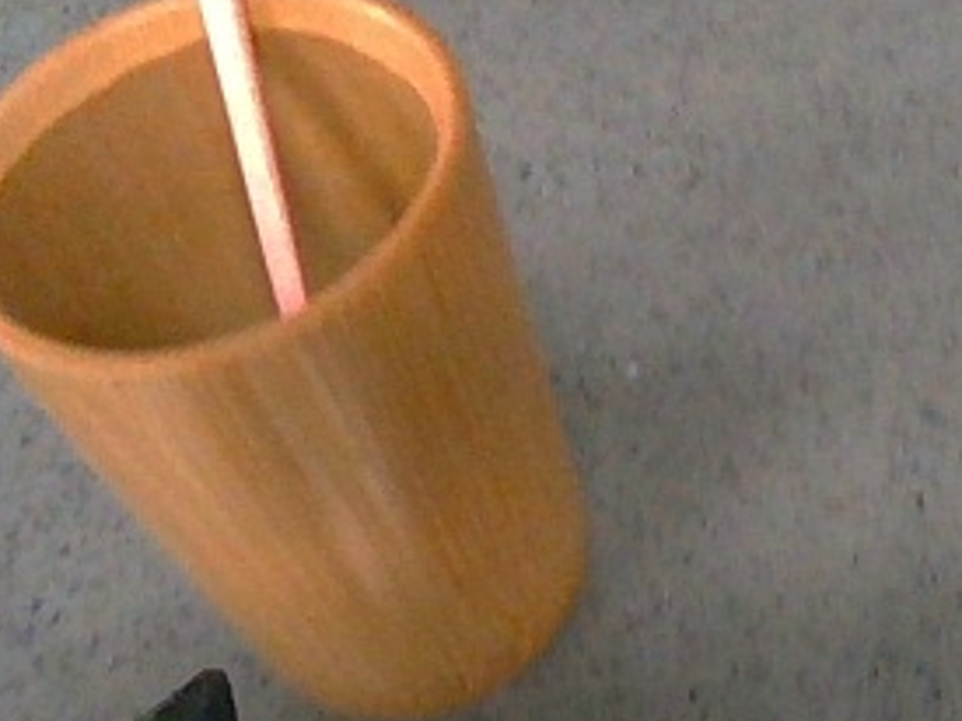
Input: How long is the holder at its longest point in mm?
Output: 145
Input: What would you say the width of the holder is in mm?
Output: 75
